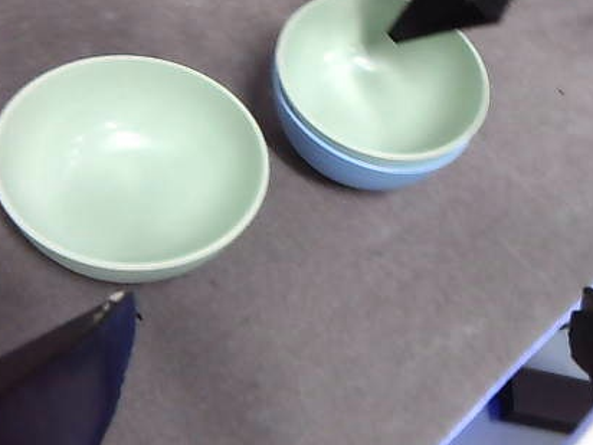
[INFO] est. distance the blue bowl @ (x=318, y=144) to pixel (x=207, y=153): 68 mm.
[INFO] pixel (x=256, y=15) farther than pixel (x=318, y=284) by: 109 mm.
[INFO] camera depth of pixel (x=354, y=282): 401 mm.
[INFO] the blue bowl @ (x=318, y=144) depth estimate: 388 mm.
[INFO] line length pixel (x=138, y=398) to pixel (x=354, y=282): 137 mm.
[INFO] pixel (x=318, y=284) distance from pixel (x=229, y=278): 53 mm.
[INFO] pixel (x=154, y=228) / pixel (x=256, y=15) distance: 209 mm.
